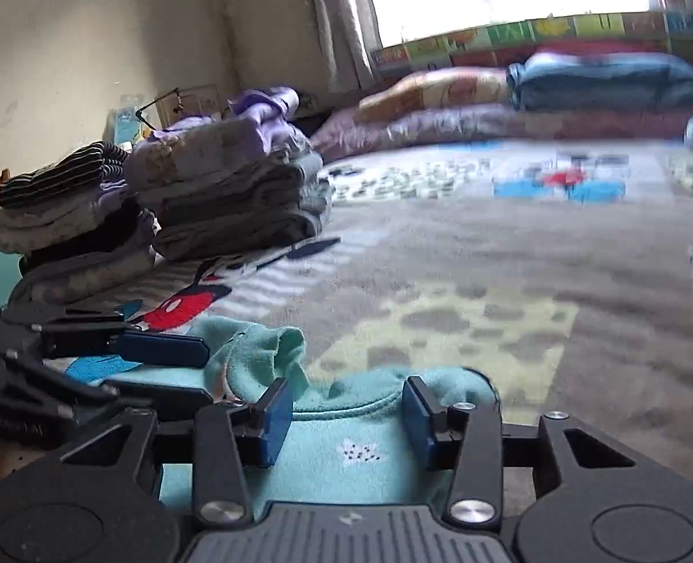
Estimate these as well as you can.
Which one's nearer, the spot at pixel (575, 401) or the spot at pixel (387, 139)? The spot at pixel (575, 401).
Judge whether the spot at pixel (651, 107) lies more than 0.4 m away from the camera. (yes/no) Yes.
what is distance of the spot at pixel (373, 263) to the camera About 0.38 m.
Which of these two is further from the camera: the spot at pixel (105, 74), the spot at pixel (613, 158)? The spot at pixel (105, 74).
